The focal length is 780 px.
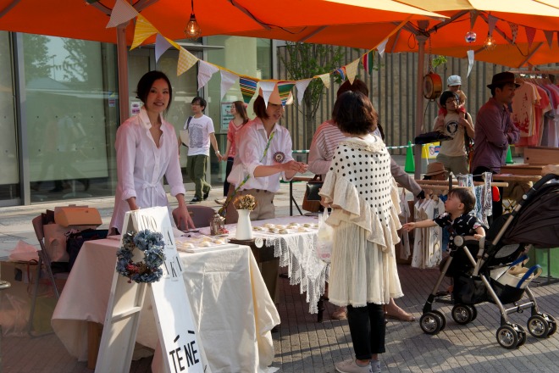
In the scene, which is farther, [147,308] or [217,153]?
[217,153]

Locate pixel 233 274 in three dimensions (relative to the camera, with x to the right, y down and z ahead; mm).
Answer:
(-282, 535, 4793)

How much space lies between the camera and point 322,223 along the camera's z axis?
501 centimetres

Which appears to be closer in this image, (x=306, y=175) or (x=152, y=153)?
(x=152, y=153)

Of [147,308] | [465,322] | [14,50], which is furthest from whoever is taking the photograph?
[14,50]

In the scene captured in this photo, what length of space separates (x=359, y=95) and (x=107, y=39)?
397 centimetres

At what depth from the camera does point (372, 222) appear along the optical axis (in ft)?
15.3

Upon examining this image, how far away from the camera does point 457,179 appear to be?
684 centimetres

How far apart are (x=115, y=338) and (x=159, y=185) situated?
4.31 feet

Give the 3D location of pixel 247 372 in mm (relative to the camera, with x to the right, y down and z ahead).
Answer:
(-194, 1134, 4785)

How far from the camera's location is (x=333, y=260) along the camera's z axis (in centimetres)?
477

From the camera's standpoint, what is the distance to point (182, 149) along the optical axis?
49.4 feet

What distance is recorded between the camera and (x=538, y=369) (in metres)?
5.07

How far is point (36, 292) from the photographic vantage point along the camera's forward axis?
582cm

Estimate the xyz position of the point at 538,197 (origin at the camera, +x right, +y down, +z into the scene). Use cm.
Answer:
(177, 7, 538)

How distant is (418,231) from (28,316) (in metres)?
3.26

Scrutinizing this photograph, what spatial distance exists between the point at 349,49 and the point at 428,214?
16765 millimetres

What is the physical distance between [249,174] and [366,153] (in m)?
1.48

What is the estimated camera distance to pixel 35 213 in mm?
11883

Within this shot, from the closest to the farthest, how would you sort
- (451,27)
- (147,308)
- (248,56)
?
(147,308)
(451,27)
(248,56)

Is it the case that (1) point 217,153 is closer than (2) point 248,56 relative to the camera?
Yes

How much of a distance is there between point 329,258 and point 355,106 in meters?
1.02

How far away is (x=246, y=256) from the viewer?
4844mm
